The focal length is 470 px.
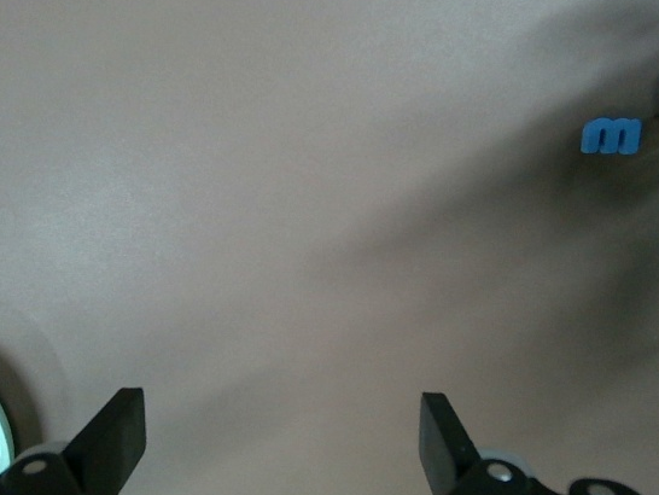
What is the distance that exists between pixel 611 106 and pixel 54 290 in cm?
42.7

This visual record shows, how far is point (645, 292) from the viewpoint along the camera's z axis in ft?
1.185

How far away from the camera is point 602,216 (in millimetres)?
349

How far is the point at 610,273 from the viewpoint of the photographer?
0.357 meters

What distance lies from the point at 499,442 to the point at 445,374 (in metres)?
0.074

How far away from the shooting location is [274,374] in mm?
361

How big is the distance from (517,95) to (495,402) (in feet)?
0.761

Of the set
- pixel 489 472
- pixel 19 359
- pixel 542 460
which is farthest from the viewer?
pixel 542 460

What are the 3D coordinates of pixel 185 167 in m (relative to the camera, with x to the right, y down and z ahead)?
(-0.103, -0.058, 0.330)

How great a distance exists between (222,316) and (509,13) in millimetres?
297

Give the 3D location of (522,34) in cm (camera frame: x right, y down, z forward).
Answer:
(13.3, -14.7, 32.3)

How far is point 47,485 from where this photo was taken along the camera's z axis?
0.096 m

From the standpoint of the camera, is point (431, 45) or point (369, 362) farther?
point (369, 362)

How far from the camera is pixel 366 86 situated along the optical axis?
32.5cm

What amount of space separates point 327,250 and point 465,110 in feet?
0.457

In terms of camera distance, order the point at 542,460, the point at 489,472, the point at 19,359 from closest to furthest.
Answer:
1. the point at 489,472
2. the point at 19,359
3. the point at 542,460

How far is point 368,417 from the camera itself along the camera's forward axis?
37.0 centimetres

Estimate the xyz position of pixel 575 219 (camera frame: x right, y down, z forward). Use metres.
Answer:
(0.180, -0.021, 0.348)

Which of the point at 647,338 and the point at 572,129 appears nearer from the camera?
the point at 572,129

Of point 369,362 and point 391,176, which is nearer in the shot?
point 391,176

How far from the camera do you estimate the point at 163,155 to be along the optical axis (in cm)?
32.8

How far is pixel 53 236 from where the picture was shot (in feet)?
1.101
